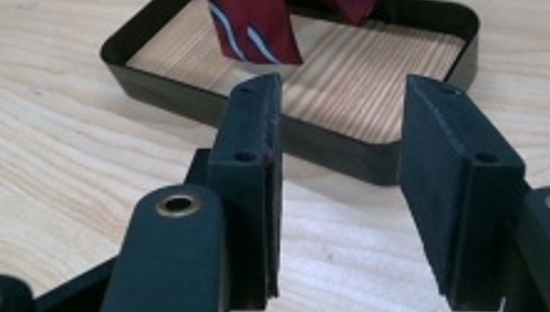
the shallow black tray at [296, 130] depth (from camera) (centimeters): 24.2
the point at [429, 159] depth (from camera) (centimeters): 8.9
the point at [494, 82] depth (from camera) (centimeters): 25.8
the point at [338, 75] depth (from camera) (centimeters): 27.7
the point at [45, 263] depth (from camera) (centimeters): 26.4
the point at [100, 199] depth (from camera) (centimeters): 28.1
